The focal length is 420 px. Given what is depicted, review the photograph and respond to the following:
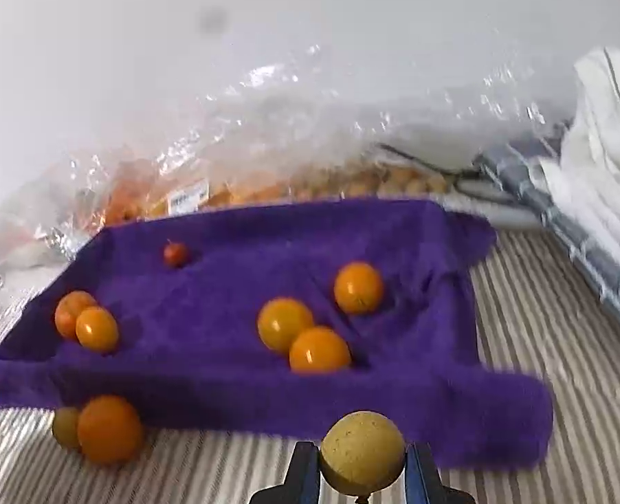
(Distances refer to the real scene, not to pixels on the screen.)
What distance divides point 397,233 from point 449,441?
18.8 centimetres

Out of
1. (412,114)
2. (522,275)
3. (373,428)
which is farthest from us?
(412,114)

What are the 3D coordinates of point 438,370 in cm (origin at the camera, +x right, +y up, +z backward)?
(5.6, -5.1, -17.2)

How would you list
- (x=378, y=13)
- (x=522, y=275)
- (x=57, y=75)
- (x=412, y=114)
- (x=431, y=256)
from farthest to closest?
(x=57, y=75) → (x=378, y=13) → (x=412, y=114) → (x=522, y=275) → (x=431, y=256)

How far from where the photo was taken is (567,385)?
192 millimetres

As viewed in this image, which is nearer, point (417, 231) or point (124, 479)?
point (124, 479)

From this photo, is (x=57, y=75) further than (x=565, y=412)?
Yes

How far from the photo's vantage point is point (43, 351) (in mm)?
294

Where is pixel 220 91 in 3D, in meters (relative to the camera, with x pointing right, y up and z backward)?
(-0.111, 0.200, -0.487)

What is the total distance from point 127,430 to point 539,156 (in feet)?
1.265

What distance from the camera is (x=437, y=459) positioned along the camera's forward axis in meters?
0.166

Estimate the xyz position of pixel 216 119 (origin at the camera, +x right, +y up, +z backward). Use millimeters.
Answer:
(-110, 156, -469)

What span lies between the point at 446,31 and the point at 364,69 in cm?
10.2

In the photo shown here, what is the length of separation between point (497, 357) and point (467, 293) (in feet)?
0.136

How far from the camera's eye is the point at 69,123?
53.4 centimetres

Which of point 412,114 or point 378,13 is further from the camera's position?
point 378,13

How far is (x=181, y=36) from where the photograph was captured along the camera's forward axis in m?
0.459

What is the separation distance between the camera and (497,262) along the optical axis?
0.311 meters

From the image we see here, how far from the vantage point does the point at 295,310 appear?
0.241 m

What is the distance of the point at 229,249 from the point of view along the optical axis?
0.380 metres

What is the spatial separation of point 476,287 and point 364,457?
215 millimetres

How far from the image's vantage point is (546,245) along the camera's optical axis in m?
0.323

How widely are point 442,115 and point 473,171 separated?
86 mm
